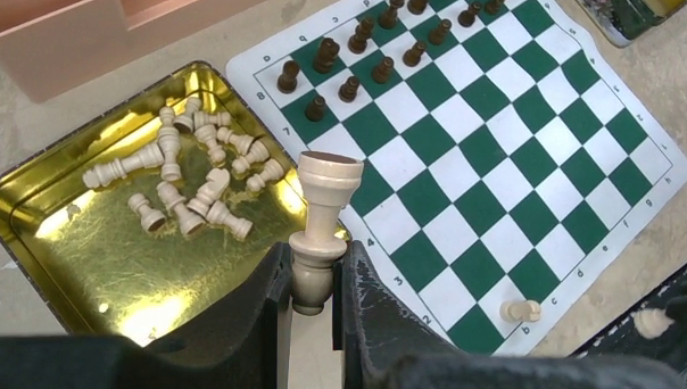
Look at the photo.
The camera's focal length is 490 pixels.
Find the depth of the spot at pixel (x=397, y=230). 39.5 cm
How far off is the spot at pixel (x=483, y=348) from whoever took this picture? 38.9 cm
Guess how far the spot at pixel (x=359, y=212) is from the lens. 39.2 cm
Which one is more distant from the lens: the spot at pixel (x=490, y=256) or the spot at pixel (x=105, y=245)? The spot at pixel (x=490, y=256)
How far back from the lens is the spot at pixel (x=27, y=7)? 34.3 cm
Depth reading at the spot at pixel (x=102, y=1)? 30.4 cm
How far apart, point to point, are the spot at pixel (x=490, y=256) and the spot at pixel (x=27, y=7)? 40.1 cm
